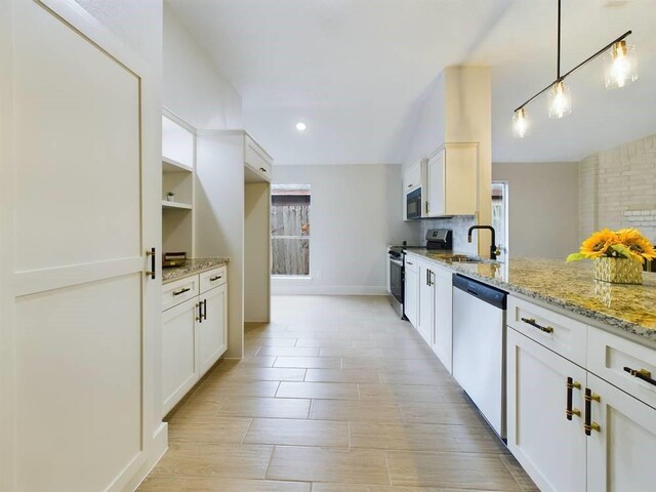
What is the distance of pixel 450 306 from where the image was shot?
7.57ft

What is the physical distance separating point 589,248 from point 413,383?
58.5 inches

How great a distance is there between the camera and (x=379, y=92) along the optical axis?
379 centimetres

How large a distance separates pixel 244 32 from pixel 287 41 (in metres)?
0.37

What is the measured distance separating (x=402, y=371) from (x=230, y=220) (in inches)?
76.5

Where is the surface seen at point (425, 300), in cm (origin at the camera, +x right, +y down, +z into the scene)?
(93, 52, 300)

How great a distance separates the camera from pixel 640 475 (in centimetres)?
84

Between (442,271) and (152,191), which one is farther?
(442,271)

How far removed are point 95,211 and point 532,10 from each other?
3.11m

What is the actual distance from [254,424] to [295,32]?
9.69 ft

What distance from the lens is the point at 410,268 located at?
12.2 ft

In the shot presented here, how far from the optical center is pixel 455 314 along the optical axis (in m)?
2.18

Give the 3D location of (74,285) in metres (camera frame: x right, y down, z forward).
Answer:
(-0.85, 0.13, 1.06)

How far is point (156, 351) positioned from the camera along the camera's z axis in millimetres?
1563

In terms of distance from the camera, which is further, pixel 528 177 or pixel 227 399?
pixel 528 177

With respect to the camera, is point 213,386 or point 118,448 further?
point 213,386

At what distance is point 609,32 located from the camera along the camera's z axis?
262cm

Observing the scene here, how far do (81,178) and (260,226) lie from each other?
111 inches

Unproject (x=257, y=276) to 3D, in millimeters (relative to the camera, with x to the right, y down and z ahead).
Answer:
(-872, 376, 3932)

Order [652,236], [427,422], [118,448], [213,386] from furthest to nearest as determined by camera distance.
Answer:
1. [652,236]
2. [213,386]
3. [427,422]
4. [118,448]

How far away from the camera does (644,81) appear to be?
3525 millimetres

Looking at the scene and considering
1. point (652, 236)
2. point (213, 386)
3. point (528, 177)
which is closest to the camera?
point (213, 386)

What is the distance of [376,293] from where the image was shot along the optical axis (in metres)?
5.86
